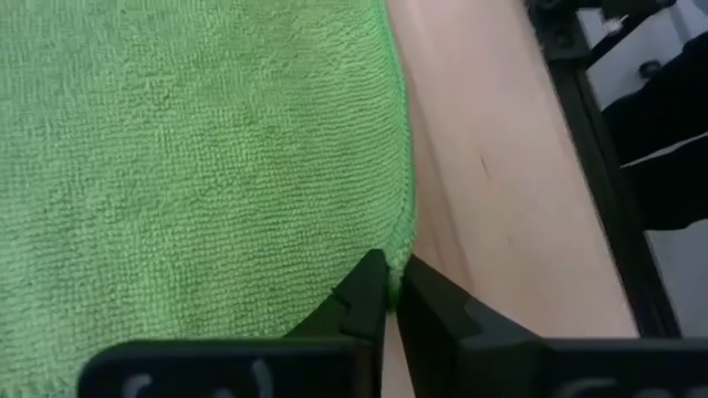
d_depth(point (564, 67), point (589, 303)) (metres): 0.021
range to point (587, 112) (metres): 0.151
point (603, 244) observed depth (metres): 0.140
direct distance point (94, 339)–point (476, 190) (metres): 0.125
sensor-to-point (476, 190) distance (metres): 0.131
